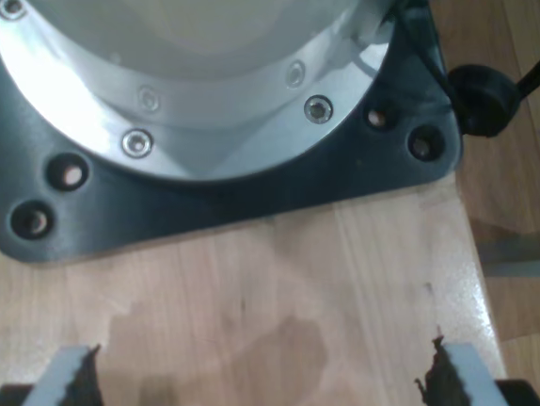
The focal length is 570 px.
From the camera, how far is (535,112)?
102.3 centimetres

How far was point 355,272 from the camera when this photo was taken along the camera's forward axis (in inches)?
7.23

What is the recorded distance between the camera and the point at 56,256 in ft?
0.567

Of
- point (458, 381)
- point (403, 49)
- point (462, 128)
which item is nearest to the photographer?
point (458, 381)

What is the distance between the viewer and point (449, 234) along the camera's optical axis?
188mm

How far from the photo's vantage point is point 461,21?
105.1cm

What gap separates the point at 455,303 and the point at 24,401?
0.131 metres

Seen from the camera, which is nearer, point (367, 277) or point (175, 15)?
point (175, 15)

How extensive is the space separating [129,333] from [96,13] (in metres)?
0.118

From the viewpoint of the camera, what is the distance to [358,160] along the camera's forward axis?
0.171m

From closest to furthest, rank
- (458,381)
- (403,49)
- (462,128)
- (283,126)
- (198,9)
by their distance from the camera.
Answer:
(198,9) < (458,381) < (283,126) < (403,49) < (462,128)

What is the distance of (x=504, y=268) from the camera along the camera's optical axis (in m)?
0.454

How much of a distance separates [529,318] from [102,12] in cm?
101.2

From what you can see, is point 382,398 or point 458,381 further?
point 382,398

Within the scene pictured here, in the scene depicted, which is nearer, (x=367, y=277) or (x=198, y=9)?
(x=198, y=9)

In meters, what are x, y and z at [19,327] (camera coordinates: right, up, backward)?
(-0.075, -0.037, -0.173)

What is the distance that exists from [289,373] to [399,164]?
75 millimetres

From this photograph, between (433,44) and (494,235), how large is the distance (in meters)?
0.881

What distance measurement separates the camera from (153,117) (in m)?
0.124

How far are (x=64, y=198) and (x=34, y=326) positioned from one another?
39 millimetres

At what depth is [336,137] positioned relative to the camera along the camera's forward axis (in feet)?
0.556

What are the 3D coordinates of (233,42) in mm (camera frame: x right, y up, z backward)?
(-5, 23, -85)

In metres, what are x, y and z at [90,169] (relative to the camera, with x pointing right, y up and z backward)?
(-0.050, 0.009, -0.162)
